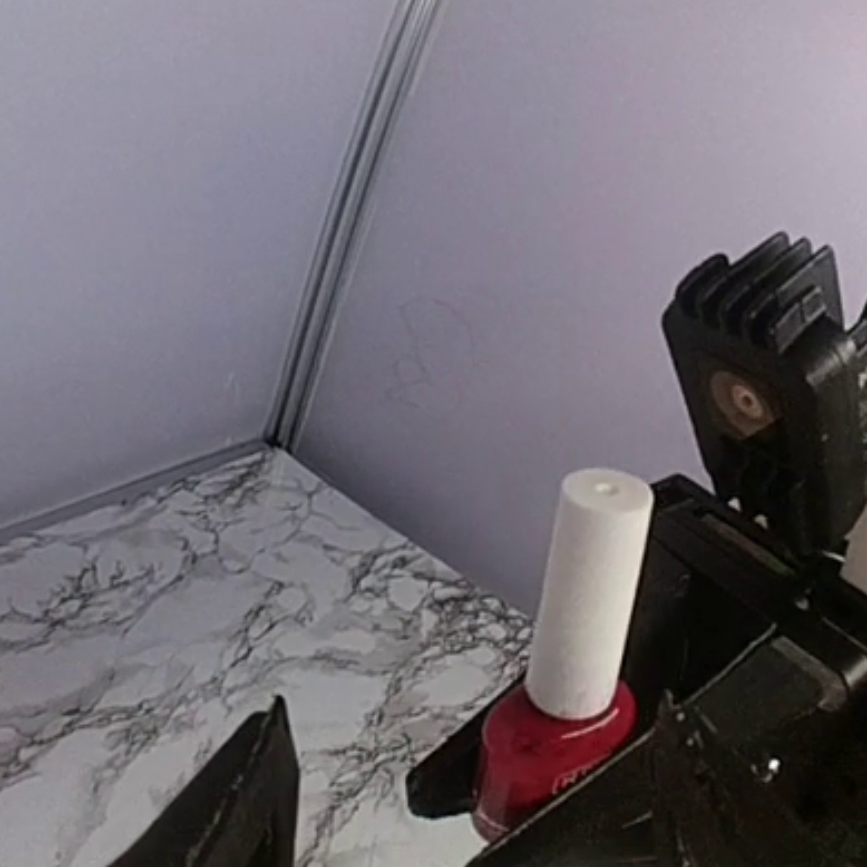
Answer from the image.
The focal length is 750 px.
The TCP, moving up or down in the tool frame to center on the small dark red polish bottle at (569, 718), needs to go 2.5 cm down.
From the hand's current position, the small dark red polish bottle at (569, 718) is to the right.
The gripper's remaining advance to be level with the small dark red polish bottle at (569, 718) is 2.4 cm.
